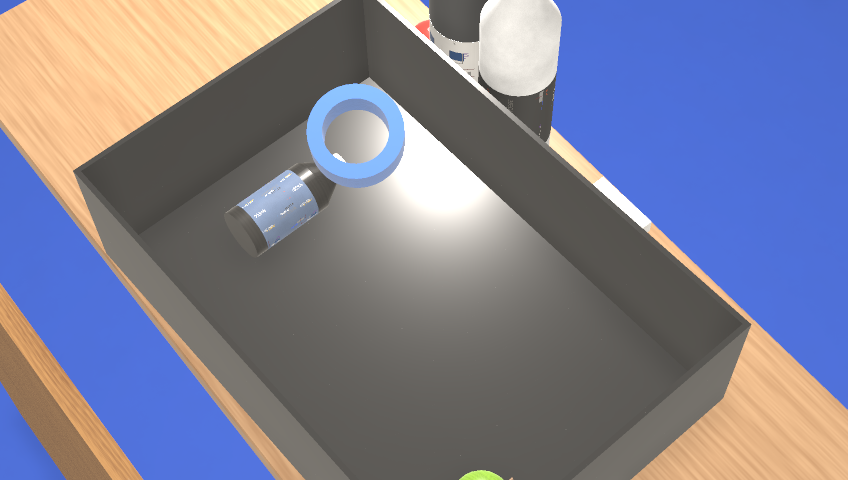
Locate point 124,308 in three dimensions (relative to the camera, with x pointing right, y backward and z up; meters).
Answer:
(-0.568, -2.665, -0.130)

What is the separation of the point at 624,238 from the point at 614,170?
1.356 meters

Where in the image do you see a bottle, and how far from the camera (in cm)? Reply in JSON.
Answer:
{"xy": [280, 207], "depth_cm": 159.3}

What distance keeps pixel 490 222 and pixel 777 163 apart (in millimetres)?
1334

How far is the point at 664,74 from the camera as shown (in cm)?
293.7

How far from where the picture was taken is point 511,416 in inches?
59.68

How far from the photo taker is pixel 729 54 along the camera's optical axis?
296.2 centimetres

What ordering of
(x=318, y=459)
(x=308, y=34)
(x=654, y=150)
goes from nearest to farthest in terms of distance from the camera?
(x=318, y=459) < (x=308, y=34) < (x=654, y=150)

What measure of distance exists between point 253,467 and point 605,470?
4.044 ft

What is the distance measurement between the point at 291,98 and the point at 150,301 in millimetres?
295

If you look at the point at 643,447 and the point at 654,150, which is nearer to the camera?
the point at 643,447

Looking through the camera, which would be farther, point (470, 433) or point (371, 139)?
point (371, 139)

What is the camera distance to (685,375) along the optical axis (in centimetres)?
135.4

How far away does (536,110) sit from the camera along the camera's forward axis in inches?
62.32

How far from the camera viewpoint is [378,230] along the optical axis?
164.3 cm

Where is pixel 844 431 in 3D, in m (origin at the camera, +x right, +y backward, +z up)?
(0.450, -1.504, -0.205)

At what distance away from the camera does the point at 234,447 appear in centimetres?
251.2

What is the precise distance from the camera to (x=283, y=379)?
1544mm
